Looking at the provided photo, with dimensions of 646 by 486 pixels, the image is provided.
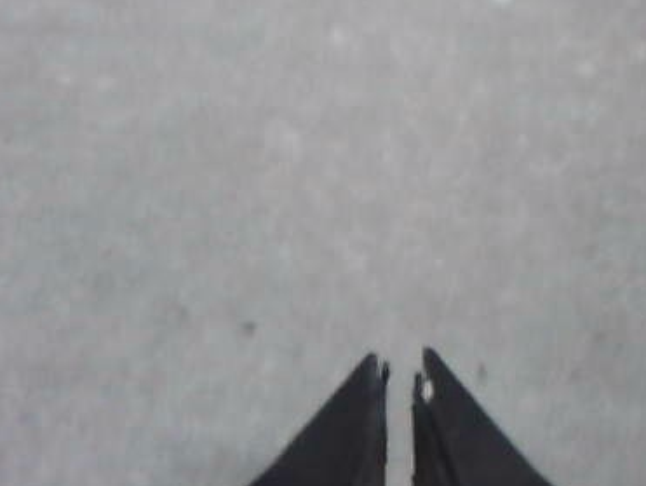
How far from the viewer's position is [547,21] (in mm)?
417

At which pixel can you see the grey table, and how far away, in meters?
(169, 122), 0.335 meters

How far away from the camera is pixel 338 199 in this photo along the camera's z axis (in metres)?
0.302

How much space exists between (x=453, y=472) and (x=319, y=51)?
0.318 m

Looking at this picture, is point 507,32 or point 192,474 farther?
point 507,32

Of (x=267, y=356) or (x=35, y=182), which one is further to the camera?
(x=35, y=182)

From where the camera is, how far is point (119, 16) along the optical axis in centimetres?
40.1

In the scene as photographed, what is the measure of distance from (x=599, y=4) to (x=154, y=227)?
0.970 feet

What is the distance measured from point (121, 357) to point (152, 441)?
0.032 metres

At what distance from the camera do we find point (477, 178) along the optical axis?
0.314 meters

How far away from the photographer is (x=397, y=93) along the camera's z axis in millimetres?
359

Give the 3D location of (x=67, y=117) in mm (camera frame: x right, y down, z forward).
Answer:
(-105, -52, 336)

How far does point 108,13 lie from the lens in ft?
1.318

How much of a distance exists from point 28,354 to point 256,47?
0.640 ft

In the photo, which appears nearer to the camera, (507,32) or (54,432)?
(54,432)

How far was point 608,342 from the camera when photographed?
0.831 feet

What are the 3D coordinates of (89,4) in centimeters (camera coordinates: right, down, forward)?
(-11.8, -12.1, 40.9)

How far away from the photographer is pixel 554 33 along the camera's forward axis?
1.341ft
